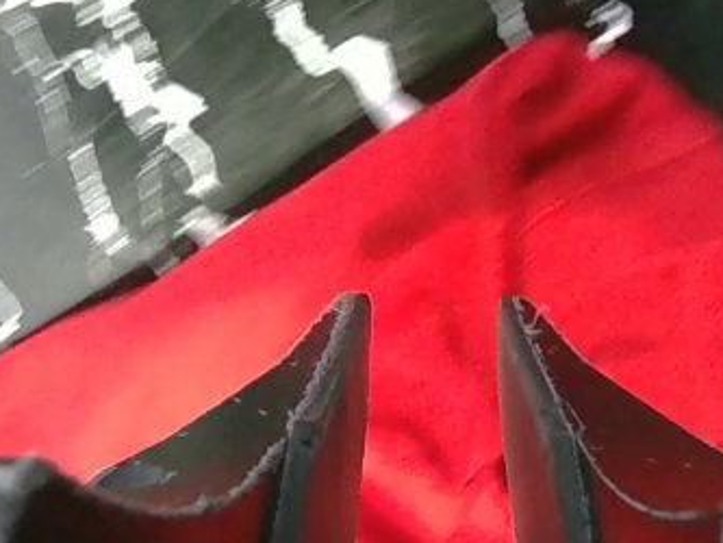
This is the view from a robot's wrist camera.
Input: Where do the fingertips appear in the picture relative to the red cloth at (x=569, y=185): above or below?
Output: below
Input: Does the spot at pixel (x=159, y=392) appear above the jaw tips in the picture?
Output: no
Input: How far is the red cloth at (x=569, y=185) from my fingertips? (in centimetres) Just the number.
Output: 4.4
